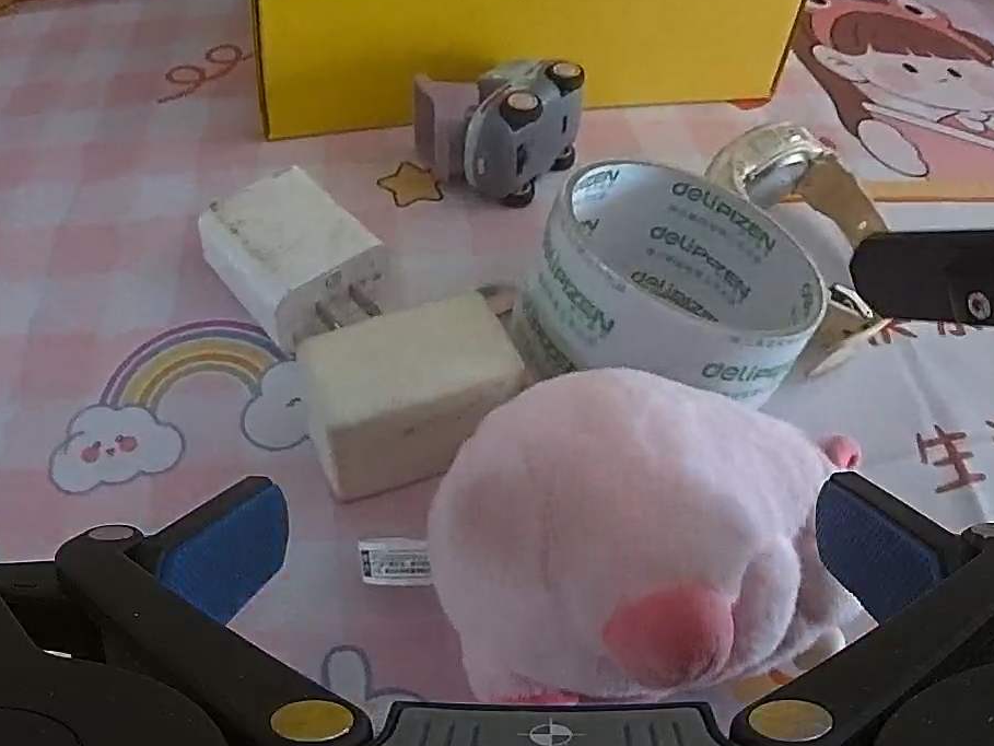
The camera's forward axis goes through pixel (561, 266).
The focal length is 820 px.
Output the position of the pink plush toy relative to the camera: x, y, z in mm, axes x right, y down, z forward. (11, 42, 134)
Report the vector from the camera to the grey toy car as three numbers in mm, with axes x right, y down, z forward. (-20, -52, 277)
